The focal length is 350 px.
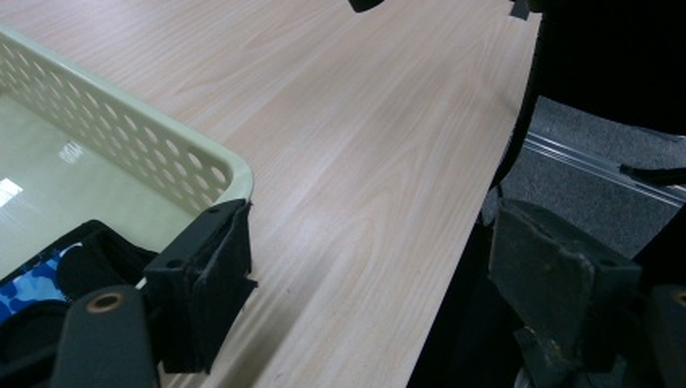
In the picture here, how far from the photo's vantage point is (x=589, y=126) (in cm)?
150.2

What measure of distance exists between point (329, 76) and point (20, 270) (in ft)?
0.853

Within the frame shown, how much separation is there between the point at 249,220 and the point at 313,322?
78 mm

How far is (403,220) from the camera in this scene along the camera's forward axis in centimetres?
24.0

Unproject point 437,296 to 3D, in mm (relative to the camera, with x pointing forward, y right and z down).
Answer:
(210, 57, 61)

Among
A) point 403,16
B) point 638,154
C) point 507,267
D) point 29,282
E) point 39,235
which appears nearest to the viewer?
point 507,267

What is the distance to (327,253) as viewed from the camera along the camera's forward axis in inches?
8.70

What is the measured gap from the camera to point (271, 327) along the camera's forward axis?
0.191 m

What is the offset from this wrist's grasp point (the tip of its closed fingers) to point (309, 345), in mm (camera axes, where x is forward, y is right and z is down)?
(74, -27, 73)

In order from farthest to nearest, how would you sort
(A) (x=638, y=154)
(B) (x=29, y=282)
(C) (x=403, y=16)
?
1. (A) (x=638, y=154)
2. (C) (x=403, y=16)
3. (B) (x=29, y=282)

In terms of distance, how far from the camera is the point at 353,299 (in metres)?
0.205

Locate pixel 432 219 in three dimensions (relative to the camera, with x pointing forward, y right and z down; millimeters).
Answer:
(243, 62, 17)

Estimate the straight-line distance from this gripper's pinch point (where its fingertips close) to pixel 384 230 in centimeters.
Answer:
12.3

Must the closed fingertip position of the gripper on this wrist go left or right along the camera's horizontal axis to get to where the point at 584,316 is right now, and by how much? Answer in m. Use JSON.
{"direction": "right", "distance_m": 0.037}

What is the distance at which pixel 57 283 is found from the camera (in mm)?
168

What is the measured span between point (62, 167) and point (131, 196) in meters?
0.058

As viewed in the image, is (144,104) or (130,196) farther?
(130,196)

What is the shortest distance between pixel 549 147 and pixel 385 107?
4.412ft

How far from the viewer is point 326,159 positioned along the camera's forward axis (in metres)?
0.267

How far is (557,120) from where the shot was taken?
1.504 meters

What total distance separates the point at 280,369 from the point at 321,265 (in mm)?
61

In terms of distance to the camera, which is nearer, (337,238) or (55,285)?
(55,285)

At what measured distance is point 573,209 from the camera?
121.6 cm

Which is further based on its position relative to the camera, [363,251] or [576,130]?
[576,130]

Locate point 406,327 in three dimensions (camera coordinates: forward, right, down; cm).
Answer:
(19.8, 3.6, 7.5)

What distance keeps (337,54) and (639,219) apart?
1.398m

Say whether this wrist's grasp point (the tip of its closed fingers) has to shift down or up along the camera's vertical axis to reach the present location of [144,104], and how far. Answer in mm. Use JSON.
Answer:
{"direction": "up", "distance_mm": 51}
